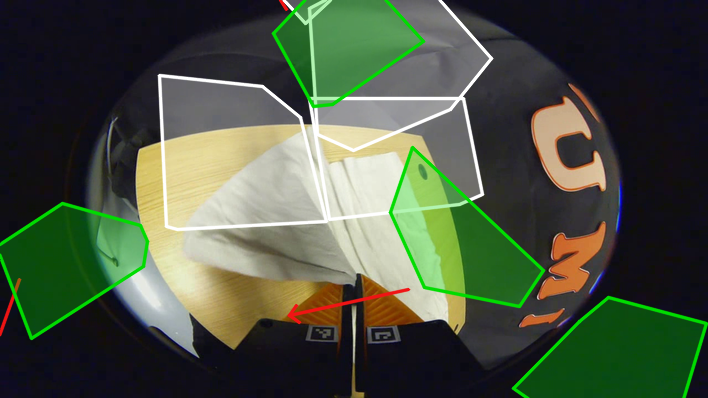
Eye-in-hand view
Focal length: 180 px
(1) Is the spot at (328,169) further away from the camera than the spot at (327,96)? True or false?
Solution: false
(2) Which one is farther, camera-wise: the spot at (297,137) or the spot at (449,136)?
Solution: the spot at (449,136)
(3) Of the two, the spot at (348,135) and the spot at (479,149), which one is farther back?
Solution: the spot at (479,149)
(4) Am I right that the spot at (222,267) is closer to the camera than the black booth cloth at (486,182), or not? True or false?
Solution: true
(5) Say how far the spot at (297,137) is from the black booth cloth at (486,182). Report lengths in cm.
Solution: ~60.6 centimetres
